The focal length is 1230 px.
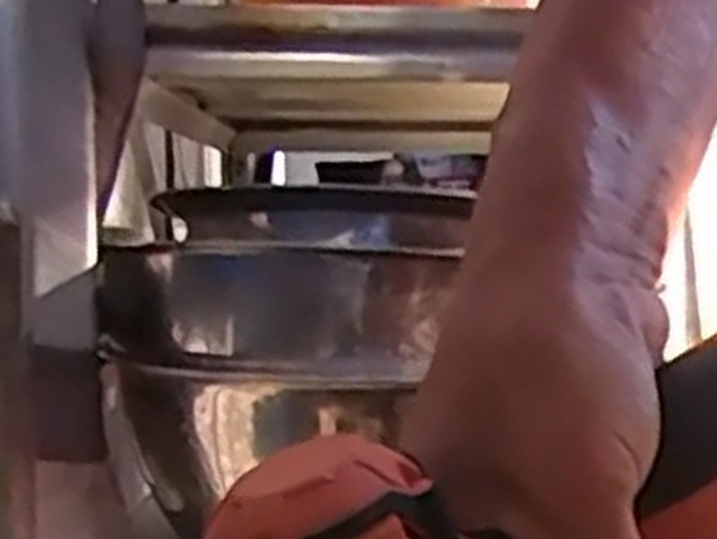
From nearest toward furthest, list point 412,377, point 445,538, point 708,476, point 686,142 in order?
1. point 445,538
2. point 708,476
3. point 686,142
4. point 412,377

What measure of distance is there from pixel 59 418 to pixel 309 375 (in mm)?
117

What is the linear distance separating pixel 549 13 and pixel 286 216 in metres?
0.276

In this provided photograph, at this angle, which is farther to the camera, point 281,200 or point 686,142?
point 281,200

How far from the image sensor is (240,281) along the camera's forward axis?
587 millimetres

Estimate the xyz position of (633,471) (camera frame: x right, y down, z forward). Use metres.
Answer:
(0.062, 0.046, 0.277)

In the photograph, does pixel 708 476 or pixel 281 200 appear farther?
pixel 281 200

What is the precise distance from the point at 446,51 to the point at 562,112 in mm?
250

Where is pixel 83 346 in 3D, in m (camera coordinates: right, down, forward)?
(-0.128, 0.036, 0.574)

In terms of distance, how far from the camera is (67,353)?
564 mm

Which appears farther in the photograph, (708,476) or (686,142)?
(686,142)

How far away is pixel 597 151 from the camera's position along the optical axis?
316mm

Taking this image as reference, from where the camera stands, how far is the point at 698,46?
1.133ft

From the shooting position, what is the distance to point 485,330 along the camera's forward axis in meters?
0.294

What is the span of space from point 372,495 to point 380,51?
0.345m

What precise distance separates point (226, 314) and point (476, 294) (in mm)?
302

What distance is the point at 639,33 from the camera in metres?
0.335

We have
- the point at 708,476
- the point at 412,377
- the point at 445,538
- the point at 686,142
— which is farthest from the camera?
the point at 412,377

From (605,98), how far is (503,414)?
0.309ft

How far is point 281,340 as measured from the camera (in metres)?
0.569

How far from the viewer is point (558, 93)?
0.325 meters

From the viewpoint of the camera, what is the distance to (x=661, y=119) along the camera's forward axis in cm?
33.2

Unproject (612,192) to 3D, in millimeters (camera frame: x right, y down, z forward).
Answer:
(65, -20, 316)
